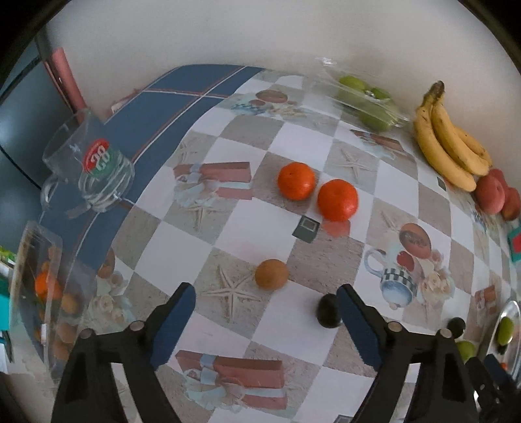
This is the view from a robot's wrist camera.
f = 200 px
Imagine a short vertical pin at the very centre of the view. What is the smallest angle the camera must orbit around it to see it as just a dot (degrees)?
27°
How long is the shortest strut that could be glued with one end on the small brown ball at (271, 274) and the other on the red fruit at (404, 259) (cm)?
12.1 centimeters
